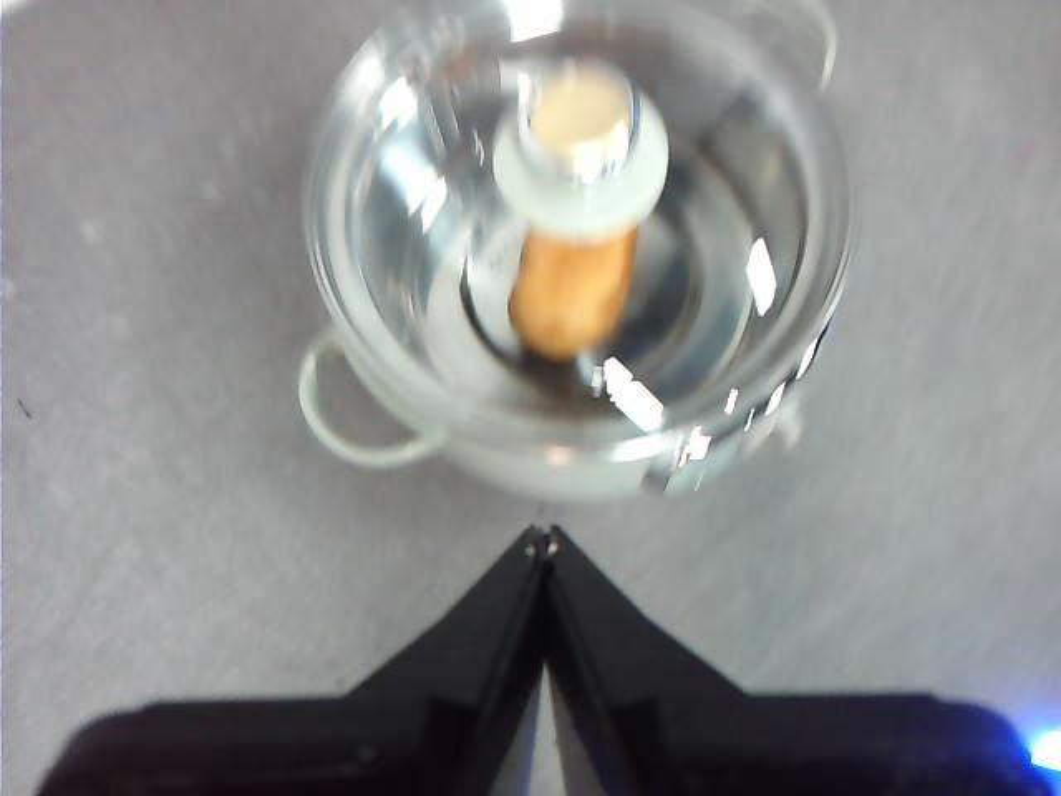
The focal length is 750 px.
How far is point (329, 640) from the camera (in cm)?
43.2
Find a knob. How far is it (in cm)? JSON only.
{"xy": [582, 150], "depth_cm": 27.8}
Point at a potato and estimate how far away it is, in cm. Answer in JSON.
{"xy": [572, 291], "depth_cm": 32.9}
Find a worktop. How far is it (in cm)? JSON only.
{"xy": [150, 332], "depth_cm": 48.5}
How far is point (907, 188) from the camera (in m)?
0.475
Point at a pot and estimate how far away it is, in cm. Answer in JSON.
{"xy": [393, 249], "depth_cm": 37.5}
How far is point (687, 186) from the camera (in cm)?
40.1
